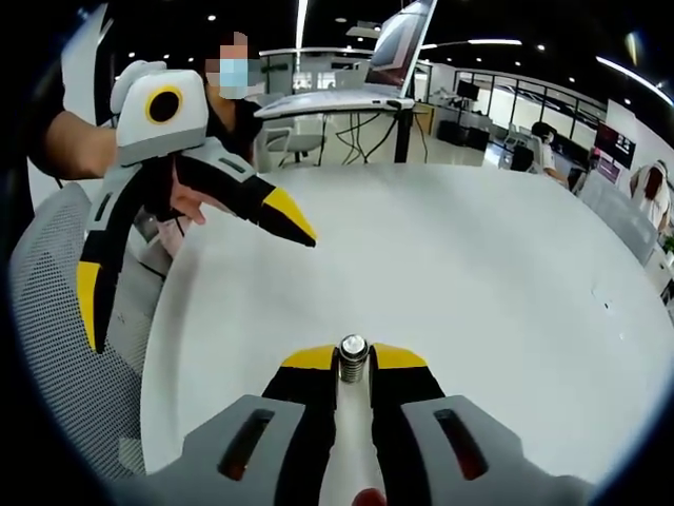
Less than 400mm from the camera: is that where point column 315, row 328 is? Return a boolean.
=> True
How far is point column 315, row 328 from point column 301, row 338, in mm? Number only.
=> 14
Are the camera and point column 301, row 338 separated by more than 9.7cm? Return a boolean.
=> True
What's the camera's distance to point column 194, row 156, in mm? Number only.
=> 132
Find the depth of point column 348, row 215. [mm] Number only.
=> 301
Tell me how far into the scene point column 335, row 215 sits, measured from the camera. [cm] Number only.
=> 30.0
